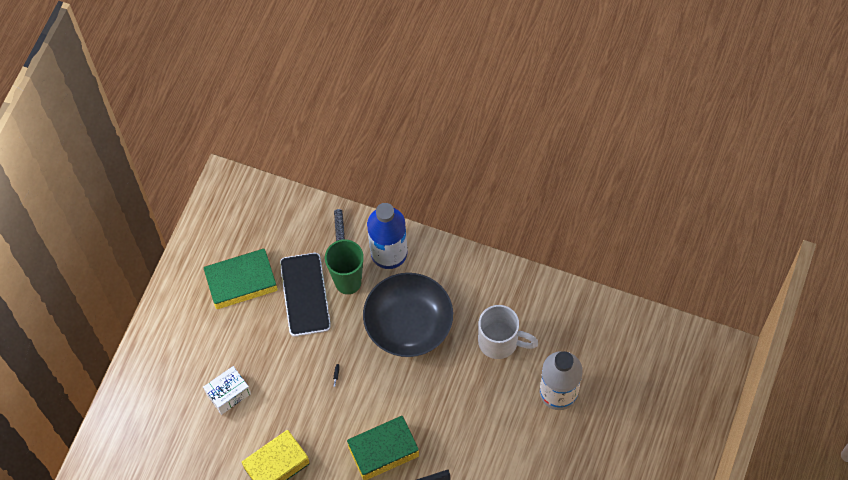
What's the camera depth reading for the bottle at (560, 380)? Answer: About 2.69 metres
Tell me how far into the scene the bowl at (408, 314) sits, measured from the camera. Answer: About 2.87 metres
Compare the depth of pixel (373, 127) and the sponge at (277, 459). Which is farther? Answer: Pixel (373, 127)
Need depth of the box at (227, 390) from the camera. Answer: About 2.78 metres
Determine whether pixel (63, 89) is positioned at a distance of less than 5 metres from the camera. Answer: Yes
